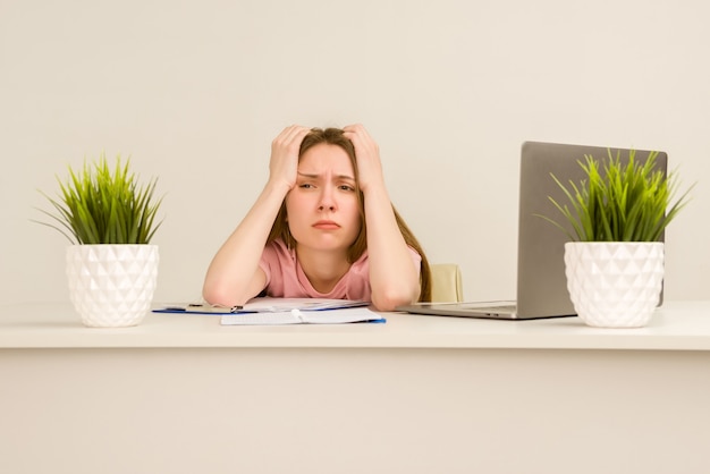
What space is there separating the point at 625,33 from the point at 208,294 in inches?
93.0

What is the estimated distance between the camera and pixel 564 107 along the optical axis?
11.3 ft

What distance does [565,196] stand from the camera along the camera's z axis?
1.31 metres

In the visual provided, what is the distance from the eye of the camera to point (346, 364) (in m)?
1.07

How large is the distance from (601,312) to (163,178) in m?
2.55

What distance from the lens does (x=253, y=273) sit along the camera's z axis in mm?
1943

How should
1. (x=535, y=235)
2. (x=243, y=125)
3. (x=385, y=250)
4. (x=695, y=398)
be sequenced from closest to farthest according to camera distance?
1. (x=695, y=398)
2. (x=535, y=235)
3. (x=385, y=250)
4. (x=243, y=125)

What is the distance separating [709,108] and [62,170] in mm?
2676

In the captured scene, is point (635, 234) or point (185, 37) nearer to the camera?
point (635, 234)

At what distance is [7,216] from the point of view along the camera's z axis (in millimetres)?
3412

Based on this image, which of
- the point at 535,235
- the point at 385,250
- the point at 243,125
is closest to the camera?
the point at 535,235

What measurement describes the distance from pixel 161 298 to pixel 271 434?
2.52 metres

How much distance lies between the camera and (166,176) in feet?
11.2

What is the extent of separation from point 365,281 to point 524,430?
1.14 meters

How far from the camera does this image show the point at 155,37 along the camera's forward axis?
341cm

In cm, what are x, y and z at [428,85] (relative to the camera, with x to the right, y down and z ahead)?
(30, -62, 342)

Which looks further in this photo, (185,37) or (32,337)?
(185,37)

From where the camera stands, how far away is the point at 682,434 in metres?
1.04

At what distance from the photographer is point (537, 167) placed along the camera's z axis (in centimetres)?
127

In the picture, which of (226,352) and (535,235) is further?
(535,235)

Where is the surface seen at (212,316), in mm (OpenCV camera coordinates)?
(-247, 138, 1436)

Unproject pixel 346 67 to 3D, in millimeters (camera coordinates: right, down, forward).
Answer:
(-35, -696, 3404)

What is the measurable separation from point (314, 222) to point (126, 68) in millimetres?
1742
